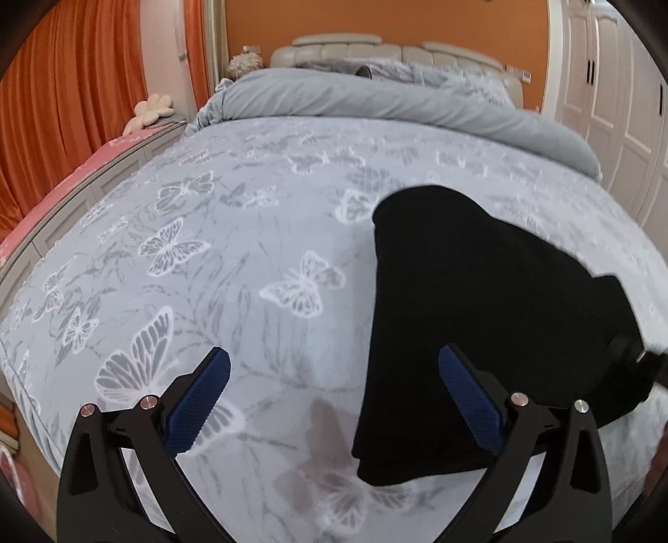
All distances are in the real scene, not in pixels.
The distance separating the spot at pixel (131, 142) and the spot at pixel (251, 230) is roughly 173.9 cm.
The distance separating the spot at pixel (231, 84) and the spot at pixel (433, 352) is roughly 125.3 cm.
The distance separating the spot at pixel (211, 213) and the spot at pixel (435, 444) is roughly 36.6 cm.
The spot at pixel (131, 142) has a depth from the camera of 116.8 cm.
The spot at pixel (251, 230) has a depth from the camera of 29.8 cm.
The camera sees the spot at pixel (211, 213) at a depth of 33.3 cm.
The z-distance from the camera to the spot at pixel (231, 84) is 85.8 cm.
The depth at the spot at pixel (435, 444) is 9.6 cm.
